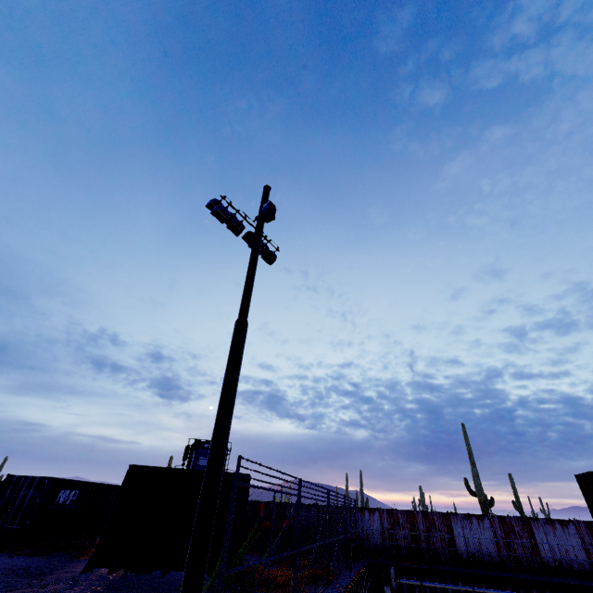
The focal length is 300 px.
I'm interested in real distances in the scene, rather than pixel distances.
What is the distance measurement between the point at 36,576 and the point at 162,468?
5.32 meters

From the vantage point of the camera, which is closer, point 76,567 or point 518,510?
point 76,567

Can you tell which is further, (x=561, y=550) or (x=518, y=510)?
(x=518, y=510)

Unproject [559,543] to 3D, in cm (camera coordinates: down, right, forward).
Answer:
(1288, 1370, 1547)

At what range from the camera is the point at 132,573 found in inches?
373

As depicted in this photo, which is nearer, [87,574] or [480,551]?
[87,574]

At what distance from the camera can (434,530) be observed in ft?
56.1

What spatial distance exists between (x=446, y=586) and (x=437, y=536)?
1753 centimetres

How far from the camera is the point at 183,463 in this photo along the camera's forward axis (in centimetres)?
1263

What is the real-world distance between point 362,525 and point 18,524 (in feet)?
57.0

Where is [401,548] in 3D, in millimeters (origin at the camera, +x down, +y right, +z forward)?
(14463, 6046, 17047)

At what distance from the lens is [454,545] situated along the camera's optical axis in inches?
650

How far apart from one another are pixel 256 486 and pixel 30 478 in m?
15.0

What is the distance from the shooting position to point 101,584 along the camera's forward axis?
26.6ft

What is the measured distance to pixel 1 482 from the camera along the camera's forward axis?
15.1 meters

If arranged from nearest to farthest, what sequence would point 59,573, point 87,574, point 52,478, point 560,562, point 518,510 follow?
point 87,574
point 59,573
point 52,478
point 560,562
point 518,510

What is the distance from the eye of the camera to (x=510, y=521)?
53.9ft

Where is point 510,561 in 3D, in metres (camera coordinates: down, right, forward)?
(13.95, 11.22, 15.58)

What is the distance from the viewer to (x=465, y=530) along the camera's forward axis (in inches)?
658

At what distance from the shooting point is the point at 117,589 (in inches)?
305

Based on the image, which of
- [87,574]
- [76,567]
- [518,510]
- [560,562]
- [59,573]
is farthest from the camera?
[518,510]

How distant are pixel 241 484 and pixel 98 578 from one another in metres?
7.67

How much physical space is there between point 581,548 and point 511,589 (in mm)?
5088
